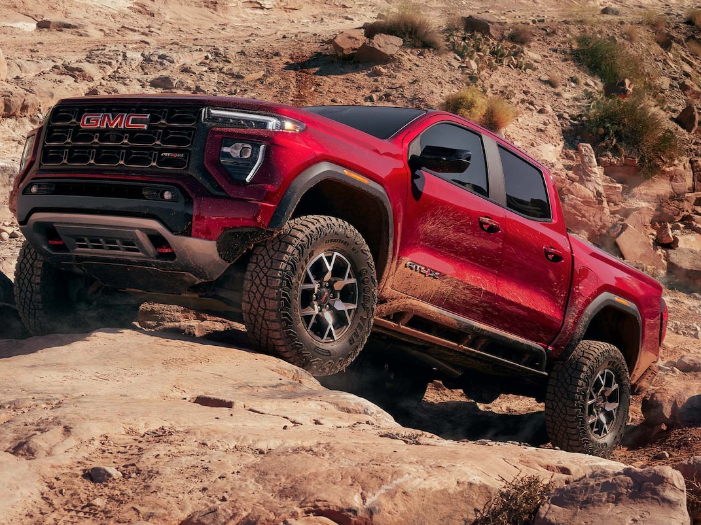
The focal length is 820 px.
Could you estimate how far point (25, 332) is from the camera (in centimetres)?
570

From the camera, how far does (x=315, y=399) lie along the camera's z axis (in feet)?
13.7

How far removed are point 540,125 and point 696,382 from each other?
10264 millimetres

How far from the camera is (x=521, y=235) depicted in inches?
225

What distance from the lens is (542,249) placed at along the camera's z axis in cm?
590

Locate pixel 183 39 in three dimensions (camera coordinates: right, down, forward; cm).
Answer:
(-393, -526, 1918)

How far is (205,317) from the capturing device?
21.6 feet

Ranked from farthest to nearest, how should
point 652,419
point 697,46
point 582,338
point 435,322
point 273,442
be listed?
point 697,46, point 652,419, point 582,338, point 435,322, point 273,442

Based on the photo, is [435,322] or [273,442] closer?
[273,442]

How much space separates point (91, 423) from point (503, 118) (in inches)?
611

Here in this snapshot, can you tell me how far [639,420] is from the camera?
8505 millimetres

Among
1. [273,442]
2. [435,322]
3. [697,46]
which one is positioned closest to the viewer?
[273,442]

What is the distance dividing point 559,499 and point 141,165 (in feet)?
8.68

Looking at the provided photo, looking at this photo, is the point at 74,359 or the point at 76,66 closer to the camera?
the point at 74,359

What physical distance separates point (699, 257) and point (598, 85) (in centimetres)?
658

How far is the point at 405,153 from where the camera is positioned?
4.99 metres

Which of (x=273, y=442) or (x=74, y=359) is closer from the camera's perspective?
(x=273, y=442)

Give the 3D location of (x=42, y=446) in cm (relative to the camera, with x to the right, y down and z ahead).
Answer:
(-114, 68, 303)

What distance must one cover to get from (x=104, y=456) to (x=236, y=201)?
5.09ft

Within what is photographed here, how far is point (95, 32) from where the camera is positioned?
18.5 meters

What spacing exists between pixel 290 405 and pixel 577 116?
17140 millimetres

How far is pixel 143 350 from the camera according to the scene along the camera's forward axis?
15.2 ft

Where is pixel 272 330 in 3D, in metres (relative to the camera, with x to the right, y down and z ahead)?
(-0.41, 0.36, 4.35)
